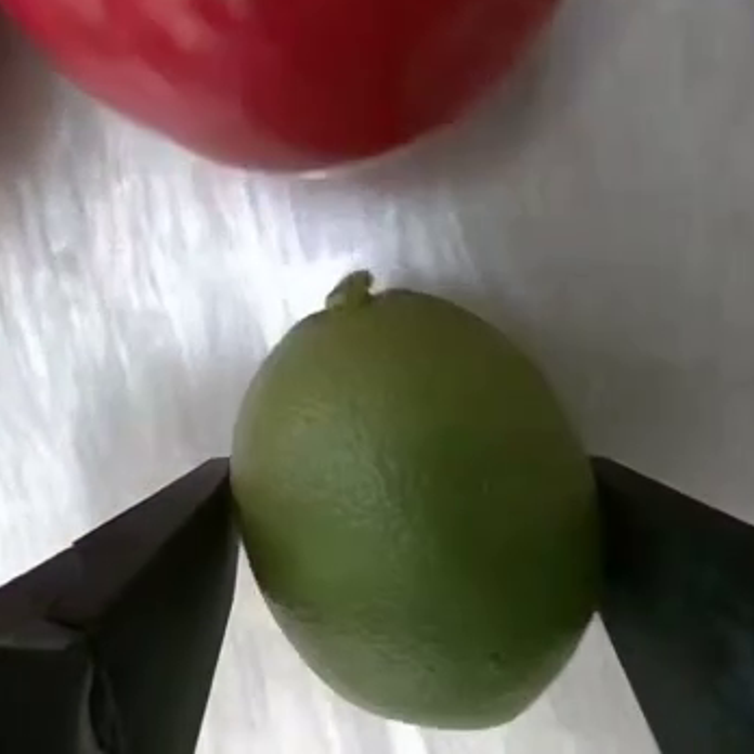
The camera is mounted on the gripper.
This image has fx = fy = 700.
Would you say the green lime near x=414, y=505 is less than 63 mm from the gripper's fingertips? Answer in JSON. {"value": true}
